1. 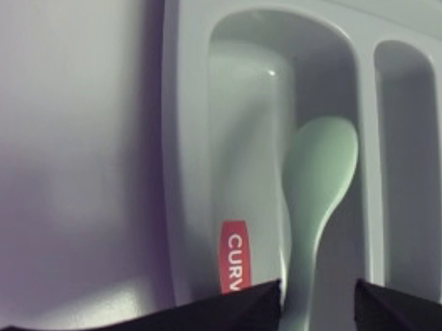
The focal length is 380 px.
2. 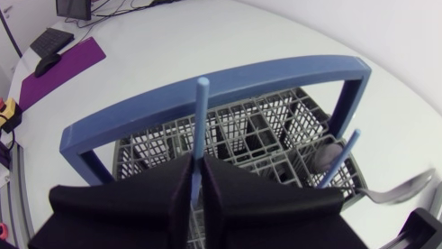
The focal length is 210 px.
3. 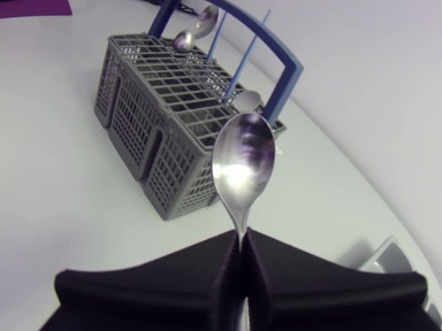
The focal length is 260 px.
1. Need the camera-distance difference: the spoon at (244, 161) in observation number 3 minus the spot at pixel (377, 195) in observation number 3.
That's about -19.4 inches.
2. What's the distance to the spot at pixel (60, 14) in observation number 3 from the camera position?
20.7 inches or so.
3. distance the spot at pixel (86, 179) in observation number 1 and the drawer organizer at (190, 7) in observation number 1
They're about 2.5 inches apart.
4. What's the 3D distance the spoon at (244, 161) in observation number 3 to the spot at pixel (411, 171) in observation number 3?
They're about 25.6 inches apart.
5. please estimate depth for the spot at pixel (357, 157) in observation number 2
I'd say 11.6 inches.
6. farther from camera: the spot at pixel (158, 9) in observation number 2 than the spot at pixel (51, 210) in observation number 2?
yes
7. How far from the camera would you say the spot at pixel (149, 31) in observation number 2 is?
Roughly 23.7 inches from the viewpoint.
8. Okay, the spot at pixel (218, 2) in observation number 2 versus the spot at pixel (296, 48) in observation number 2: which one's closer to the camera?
The spot at pixel (296, 48) in observation number 2 is in front.
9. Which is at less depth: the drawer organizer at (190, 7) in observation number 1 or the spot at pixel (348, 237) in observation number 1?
I'd say the drawer organizer at (190, 7) in observation number 1.
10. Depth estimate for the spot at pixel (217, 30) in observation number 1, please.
The depth is 4.8 inches.
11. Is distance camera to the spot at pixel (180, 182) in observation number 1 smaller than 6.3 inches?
yes
